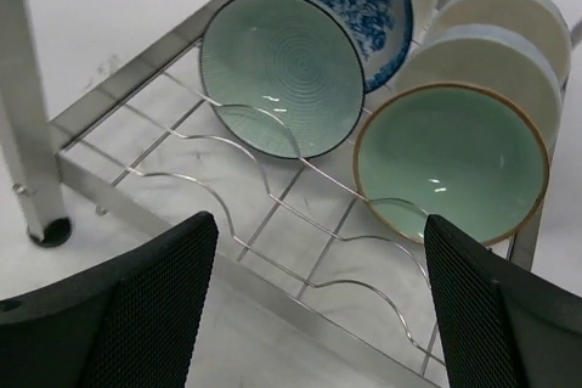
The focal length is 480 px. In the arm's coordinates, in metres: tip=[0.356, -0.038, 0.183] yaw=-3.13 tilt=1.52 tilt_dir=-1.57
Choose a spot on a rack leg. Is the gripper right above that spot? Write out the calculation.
Rack leg: pixel (11, 79)
Where the gripper would land: (234, 363)
Error right in the image ~ -0.115 m
Error up in the image ~ 0.057 m
Image right, in the arm's axes = (cos(yaw), sin(yaw)) = (cos(-3.13), sin(-3.13)) = (-1.000, -0.012)
Image up, in the arm's axes = (-sin(yaw), cos(yaw)) = (0.012, -1.000)
Move = error right * image right + error up * image up = -0.115 * (-1.000, -0.012) + 0.057 * (0.012, -1.000) = (0.116, -0.056) m
Goal = tip + move = (0.356, -0.038) + (0.116, -0.056) = (0.472, -0.094) m
Length of the move = sqrt(0.116**2 + (-0.056)**2) = 0.129 m
Lined up (within 0.02 m)? 0.129 >= 0.02, so no
